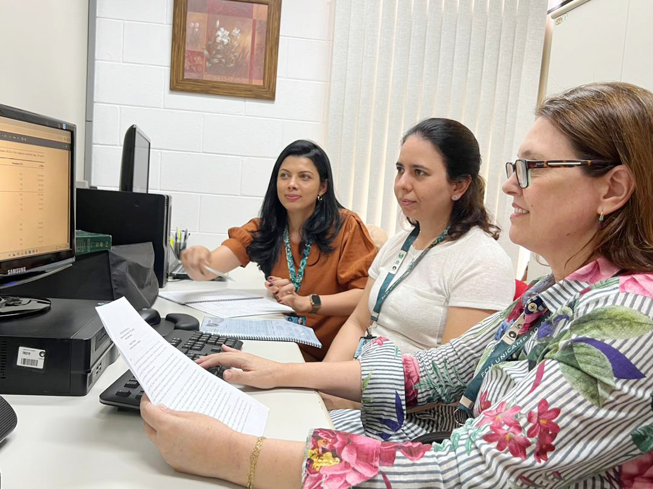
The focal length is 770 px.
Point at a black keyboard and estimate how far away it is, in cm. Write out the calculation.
Location: (188, 346)
Edges: (102, 402), (235, 339)
Span in pixels = √((235 - 102)² + (402 - 339)²) = 147 px
Real span ≈ 27.7 cm
Distance from the camera = focal length · real span / span in pixels = 770 · 27.7 / 147 = 145.1 cm
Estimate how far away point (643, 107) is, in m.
1.139
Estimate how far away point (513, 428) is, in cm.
101.8
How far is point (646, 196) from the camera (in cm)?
111.6
